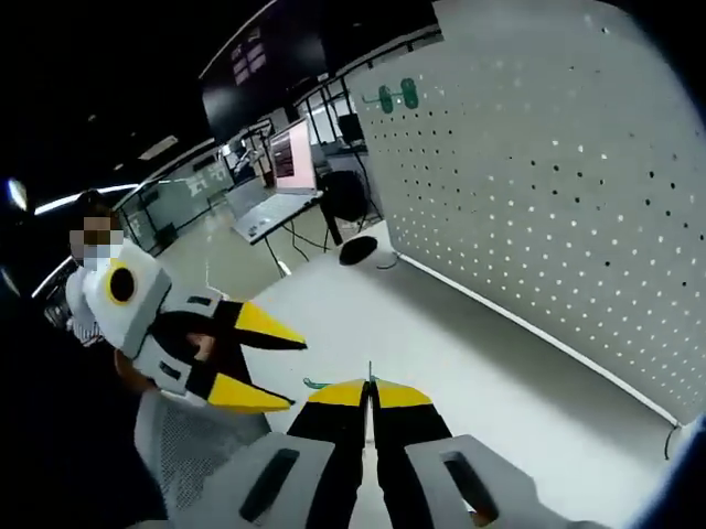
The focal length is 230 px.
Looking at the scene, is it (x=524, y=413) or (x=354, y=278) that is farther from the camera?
(x=354, y=278)

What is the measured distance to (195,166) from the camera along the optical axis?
3920mm

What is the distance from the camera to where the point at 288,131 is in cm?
64.7

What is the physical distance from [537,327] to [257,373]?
0.446m

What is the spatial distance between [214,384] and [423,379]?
0.245m

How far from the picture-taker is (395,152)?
329 mm

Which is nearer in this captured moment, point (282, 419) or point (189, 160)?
point (282, 419)

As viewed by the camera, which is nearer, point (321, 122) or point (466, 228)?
point (466, 228)

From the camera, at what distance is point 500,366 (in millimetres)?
247

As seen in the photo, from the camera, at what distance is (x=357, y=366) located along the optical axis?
0.314 meters

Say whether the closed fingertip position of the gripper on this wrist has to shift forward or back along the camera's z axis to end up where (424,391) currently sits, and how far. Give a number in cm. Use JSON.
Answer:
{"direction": "forward", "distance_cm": 12.9}

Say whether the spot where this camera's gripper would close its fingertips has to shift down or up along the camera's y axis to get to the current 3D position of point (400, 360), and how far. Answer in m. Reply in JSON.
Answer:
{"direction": "down", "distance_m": 0.071}

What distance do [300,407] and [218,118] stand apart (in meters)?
0.949

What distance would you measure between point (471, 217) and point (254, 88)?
67.9 cm

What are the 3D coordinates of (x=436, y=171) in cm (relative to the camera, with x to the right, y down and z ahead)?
(9.7, -13.3, 28.5)

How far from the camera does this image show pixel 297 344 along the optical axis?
132 millimetres

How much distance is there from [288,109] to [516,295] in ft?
2.671

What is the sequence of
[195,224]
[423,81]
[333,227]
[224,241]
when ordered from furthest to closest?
1. [195,224]
2. [224,241]
3. [333,227]
4. [423,81]

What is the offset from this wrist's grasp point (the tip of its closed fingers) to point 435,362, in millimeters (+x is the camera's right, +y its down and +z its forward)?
(84, 69, 159)

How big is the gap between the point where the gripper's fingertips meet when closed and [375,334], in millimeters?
229

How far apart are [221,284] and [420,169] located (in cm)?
276.7

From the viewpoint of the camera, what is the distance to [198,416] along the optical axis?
0.195 m

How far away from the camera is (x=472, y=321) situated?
31.9 centimetres

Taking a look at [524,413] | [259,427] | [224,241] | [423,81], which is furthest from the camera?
[224,241]

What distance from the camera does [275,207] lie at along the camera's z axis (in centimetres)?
72.1

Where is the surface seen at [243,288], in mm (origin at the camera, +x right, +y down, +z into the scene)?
(-1266, 192, 2199)

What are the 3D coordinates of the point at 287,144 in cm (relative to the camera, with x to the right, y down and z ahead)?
(-26.4, -42.8, 68.4)
